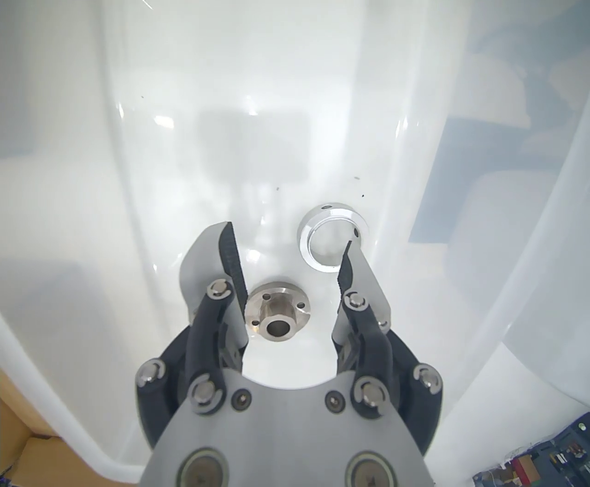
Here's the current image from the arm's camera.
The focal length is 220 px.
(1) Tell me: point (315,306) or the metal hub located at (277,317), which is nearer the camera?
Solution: The metal hub located at (277,317).
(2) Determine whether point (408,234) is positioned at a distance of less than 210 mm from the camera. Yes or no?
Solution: Yes.
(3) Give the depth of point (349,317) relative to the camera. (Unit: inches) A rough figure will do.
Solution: Around 3 in.
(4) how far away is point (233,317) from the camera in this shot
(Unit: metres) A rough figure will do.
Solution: Around 0.09 m.
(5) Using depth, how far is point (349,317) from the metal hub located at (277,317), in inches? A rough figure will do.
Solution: Around 4 in.
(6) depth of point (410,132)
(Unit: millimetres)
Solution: Around 137 mm.
